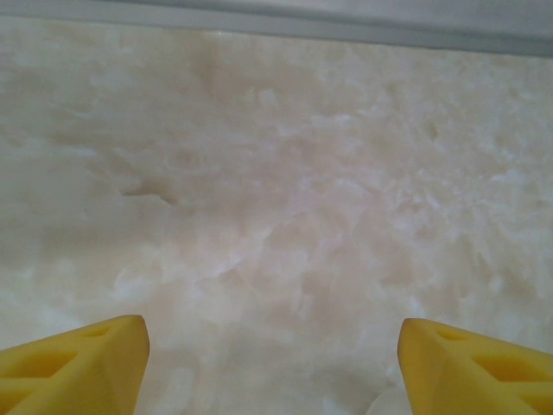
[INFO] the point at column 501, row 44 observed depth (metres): 0.361
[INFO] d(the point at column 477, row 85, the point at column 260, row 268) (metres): 0.280
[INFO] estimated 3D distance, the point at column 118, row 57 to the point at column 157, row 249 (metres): 0.122
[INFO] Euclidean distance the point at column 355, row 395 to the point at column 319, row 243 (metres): 0.091
